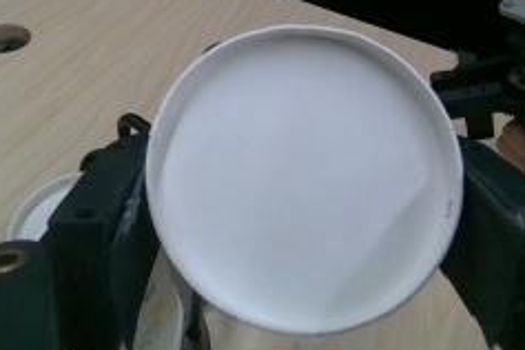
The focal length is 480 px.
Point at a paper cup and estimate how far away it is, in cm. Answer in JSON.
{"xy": [302, 165], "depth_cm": 8.2}
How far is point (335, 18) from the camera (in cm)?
56.8
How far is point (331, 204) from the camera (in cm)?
8.1
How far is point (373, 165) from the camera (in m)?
0.08
